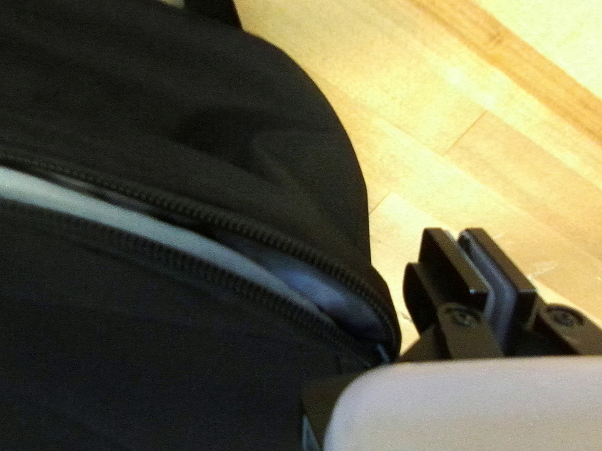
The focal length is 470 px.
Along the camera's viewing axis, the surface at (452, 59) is 7.9 in out.
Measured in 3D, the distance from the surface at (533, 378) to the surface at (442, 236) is 2.8 in.
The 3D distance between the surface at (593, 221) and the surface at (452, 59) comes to 4.4 in.
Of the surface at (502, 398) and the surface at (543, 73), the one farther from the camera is the surface at (543, 73).
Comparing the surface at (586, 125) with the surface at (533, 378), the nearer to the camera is the surface at (533, 378).
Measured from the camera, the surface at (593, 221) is 9.3 in away.
